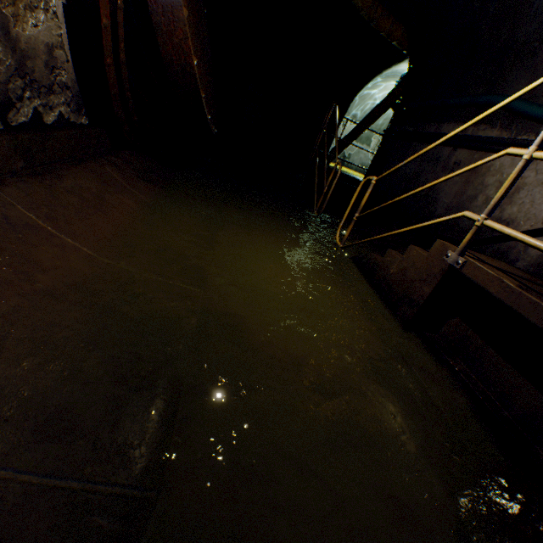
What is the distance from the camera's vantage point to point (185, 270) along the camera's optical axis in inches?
84.3

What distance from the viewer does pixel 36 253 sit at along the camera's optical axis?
1482 mm

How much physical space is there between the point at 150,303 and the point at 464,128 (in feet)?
9.17

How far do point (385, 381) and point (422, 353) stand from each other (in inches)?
19.1

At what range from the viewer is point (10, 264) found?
1.34 m

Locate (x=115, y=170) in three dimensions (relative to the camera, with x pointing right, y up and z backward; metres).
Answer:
(-1.59, 1.03, -2.77)

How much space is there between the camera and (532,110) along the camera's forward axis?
9.89ft

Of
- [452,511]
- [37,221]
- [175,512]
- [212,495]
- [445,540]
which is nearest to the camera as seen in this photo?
[175,512]

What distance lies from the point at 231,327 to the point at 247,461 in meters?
0.87

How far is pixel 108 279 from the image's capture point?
5.48ft

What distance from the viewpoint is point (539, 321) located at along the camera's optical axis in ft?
4.84

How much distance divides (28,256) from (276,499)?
1.69 meters

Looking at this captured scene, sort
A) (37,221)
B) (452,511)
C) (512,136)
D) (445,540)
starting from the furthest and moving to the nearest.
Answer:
(512,136) > (37,221) > (452,511) > (445,540)

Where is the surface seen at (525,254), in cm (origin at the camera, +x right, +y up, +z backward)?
(270, 18, -288)

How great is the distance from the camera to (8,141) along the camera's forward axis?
1.65 meters

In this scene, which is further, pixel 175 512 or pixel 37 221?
pixel 37 221

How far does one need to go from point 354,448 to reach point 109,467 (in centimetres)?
117

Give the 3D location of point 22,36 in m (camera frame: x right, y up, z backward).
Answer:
(-1.54, 1.46, -1.68)

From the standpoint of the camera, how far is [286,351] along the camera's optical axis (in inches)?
76.3

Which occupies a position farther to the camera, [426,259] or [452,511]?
[426,259]

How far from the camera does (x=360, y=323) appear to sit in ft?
8.67

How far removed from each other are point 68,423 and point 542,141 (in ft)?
9.29

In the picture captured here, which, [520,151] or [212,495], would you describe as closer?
[212,495]
